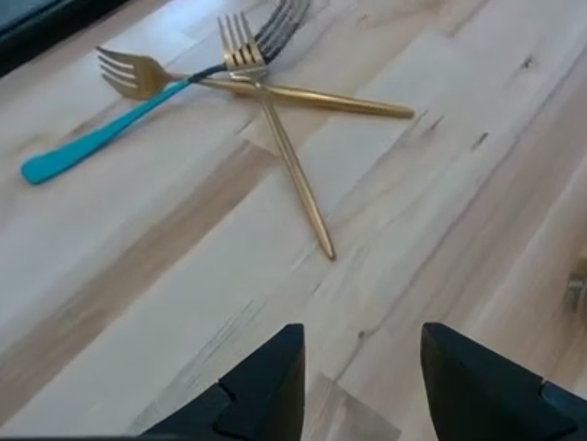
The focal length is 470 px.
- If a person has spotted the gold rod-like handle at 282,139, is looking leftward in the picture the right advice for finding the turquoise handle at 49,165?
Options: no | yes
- yes
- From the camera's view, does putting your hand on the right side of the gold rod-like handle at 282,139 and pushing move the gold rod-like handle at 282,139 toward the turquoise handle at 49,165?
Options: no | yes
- yes
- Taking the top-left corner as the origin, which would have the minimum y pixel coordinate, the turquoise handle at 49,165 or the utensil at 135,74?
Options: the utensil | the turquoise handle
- the utensil
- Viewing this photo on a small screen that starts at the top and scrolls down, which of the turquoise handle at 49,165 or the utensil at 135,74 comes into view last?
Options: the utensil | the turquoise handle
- the turquoise handle
